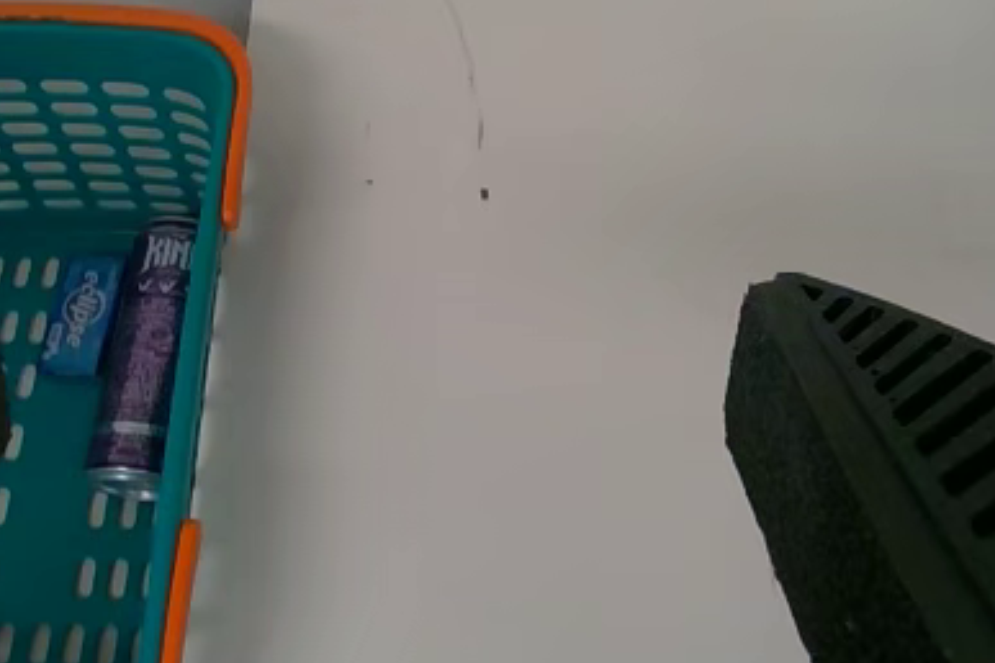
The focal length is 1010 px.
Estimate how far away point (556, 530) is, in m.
0.428
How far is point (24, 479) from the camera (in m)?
0.575
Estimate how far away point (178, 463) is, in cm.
37.9
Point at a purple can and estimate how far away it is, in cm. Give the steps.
Position in the image: (145, 361)
Opposite edges: (119, 489), (160, 225)
Apparent size = √((160 − 119)² + (489 − 225)²) = 267 px
Actual size ≈ 15.2 cm
Depth = focal length × actual size ÷ apparent size = 1010 × 15.2 ÷ 267 = 57.5 cm
